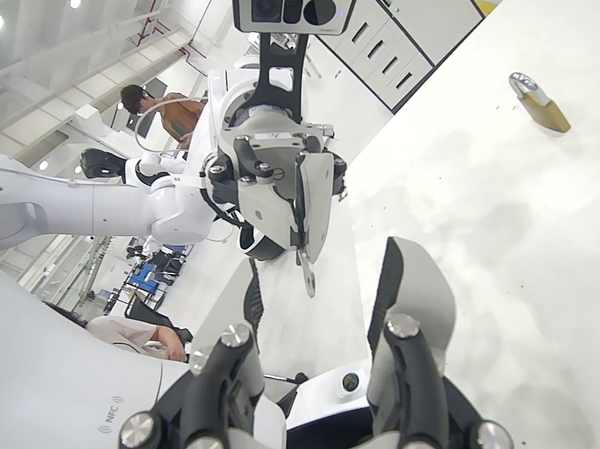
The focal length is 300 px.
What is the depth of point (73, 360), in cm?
31.4
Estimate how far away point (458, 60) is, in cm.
43.9
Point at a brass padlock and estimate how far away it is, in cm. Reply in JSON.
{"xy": [539, 103], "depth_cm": 24.1}
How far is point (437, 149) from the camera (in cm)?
38.7
